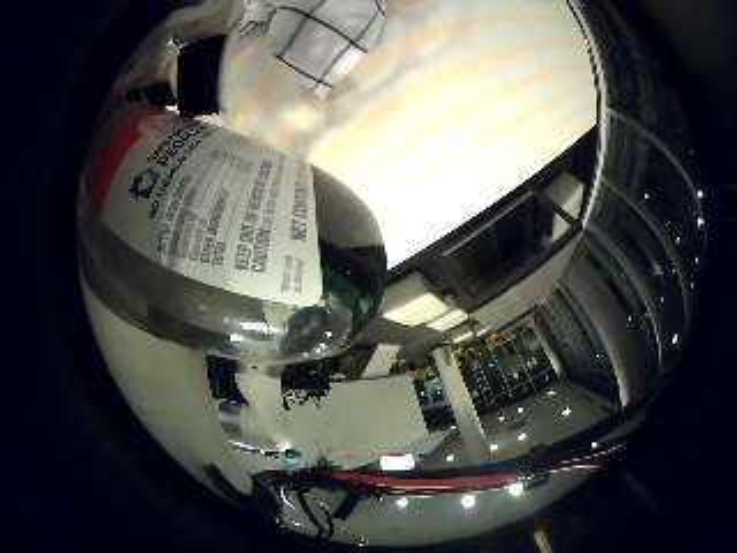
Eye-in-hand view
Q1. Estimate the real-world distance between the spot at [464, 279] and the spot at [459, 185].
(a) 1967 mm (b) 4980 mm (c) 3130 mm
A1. a

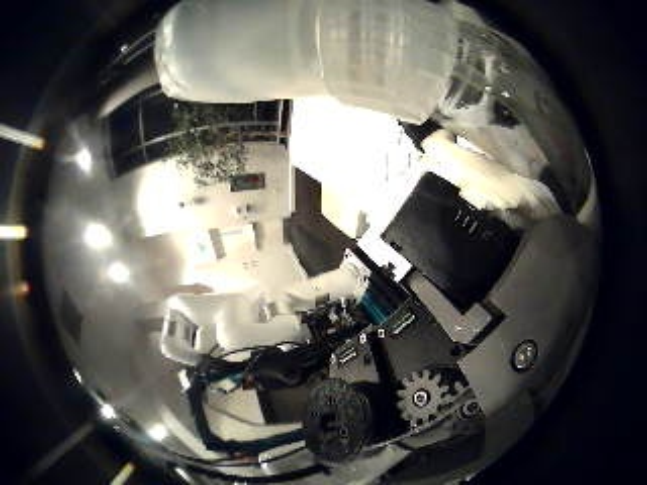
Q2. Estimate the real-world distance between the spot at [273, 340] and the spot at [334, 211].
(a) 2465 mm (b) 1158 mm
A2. b

